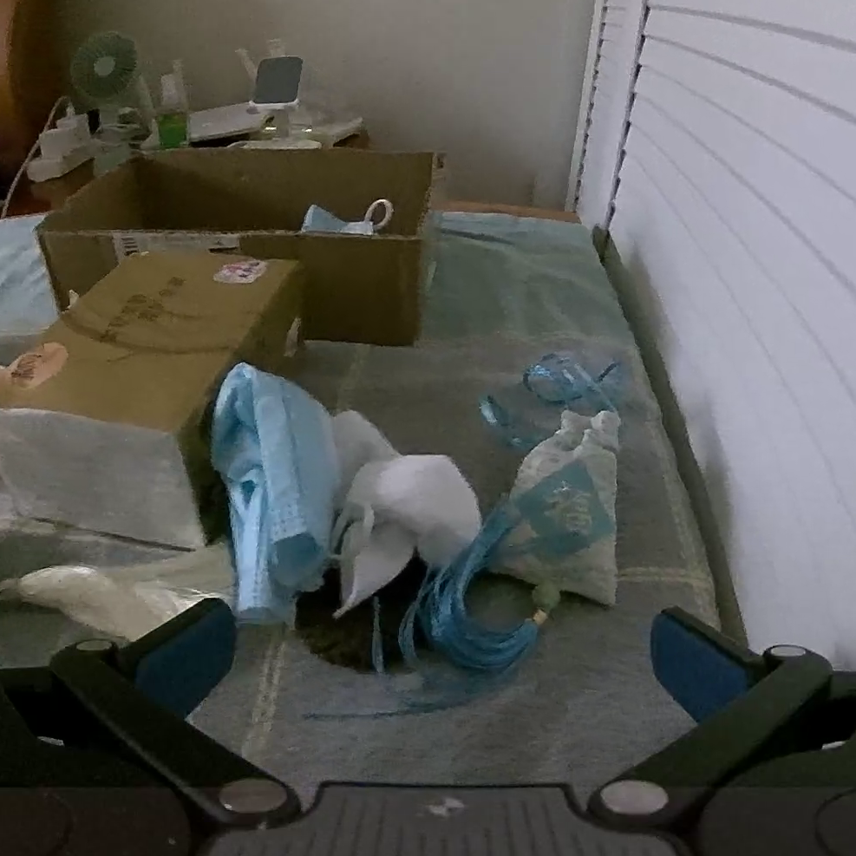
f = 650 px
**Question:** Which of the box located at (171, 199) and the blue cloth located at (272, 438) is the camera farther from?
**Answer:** box

